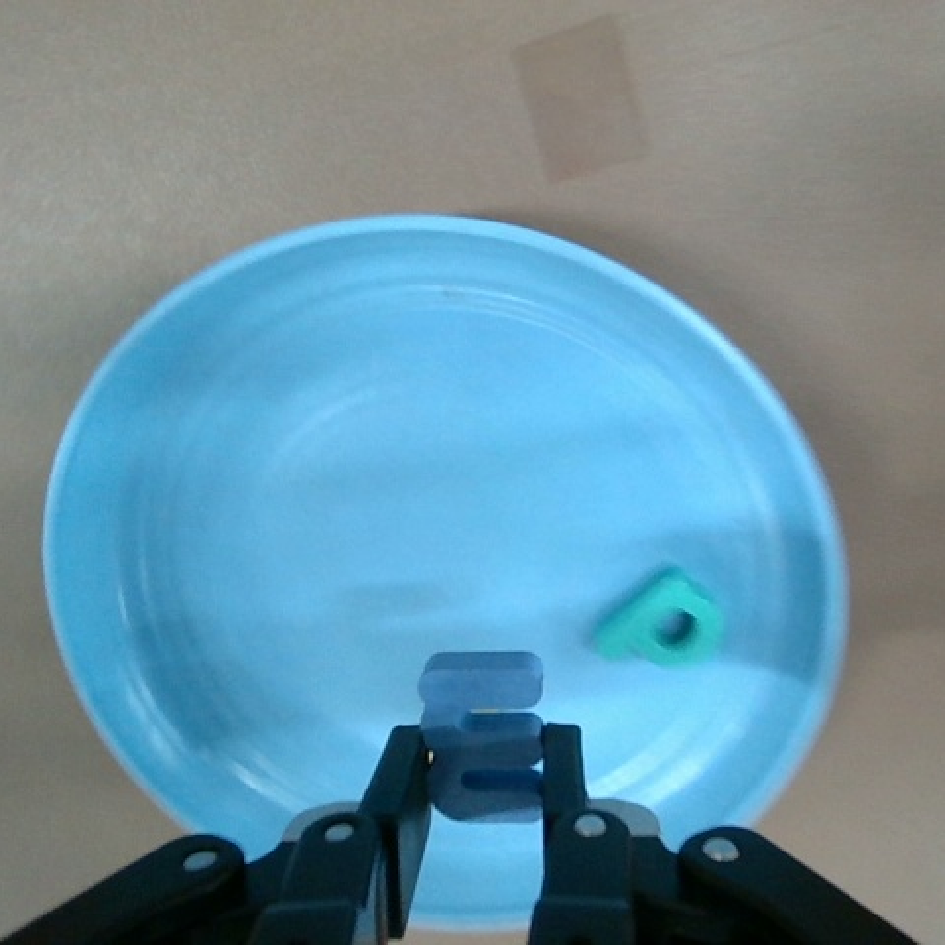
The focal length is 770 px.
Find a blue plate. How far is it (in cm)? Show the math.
Position in the image: (390, 441)
Edges: (45, 544), (836, 521)
Span in pixels = sqrt((836 - 45)**2 + (544 - 521)**2) = 791 px
True span ~ 18.8 cm
Depth = focal length * true span / span in pixels = 770 * 18.8 / 791 = 18.3 cm
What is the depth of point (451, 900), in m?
0.23
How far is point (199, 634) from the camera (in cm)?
21.2
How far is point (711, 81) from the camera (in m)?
0.17
